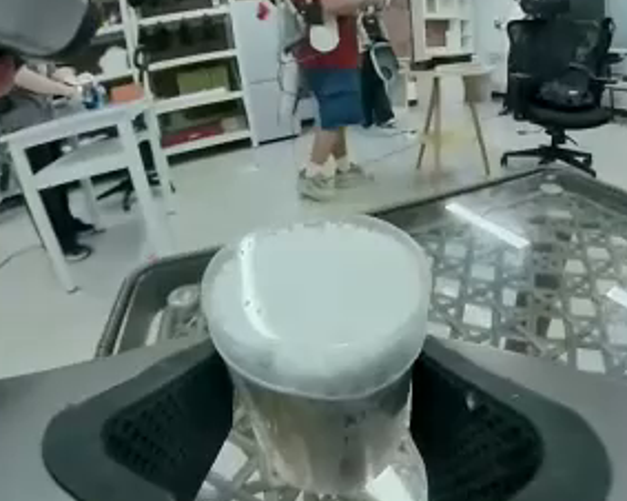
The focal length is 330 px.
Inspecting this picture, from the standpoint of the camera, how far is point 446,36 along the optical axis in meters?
4.036

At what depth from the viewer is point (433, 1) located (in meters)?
3.624

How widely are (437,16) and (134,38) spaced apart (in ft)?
12.847

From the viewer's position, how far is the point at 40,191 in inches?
60.49

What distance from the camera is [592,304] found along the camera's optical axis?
0.245 meters

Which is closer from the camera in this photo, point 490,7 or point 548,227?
point 548,227

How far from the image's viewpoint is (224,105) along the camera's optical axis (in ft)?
10.922

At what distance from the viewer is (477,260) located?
318mm

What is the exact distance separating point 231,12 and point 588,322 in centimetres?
346.5

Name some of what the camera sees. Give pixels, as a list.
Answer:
- container (315, 322)

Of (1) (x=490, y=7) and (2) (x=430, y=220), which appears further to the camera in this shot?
(1) (x=490, y=7)

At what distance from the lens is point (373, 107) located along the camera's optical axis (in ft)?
11.033

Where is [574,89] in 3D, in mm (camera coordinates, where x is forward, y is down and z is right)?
(1548, -894, 1599)

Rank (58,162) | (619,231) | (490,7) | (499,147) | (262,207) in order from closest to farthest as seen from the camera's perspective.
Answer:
1. (619,231)
2. (58,162)
3. (262,207)
4. (499,147)
5. (490,7)

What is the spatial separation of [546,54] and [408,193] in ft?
4.302

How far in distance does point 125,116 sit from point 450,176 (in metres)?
1.930

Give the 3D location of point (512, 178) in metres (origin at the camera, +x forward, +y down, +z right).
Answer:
(0.436, -0.095, 0.291)

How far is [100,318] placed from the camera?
130.4cm
